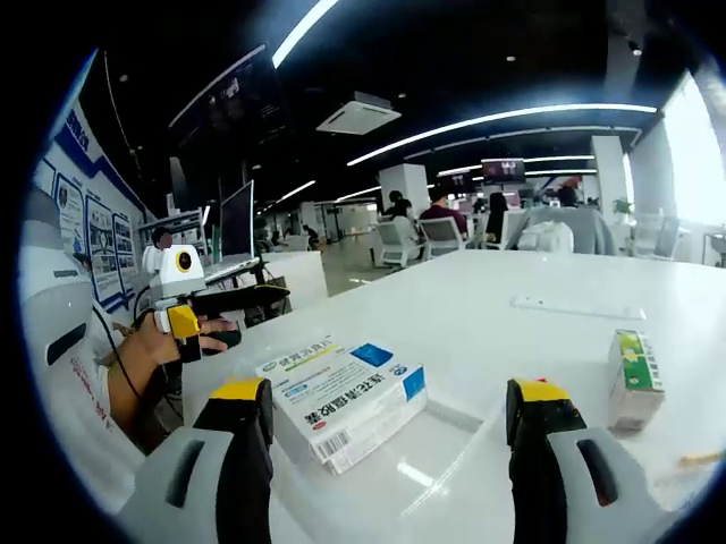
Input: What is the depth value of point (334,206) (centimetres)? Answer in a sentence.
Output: Point (334,206) lies at roughly 528.1 centimetres from the camera.
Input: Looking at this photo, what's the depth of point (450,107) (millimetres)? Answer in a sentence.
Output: From the viewpoint of this photo, point (450,107) is 3158 millimetres away.
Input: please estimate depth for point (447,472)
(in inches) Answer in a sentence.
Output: Along the camera's viewing axis, point (447,472) is 5.7 inches out.
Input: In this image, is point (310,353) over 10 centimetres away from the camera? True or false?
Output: True.
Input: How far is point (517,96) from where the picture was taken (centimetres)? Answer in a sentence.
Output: Measured from the camera, point (517,96) is 260.3 centimetres away.
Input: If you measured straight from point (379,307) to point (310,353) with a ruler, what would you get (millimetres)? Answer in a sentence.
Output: The direct distance between point (379,307) and point (310,353) works out to 308 millimetres.
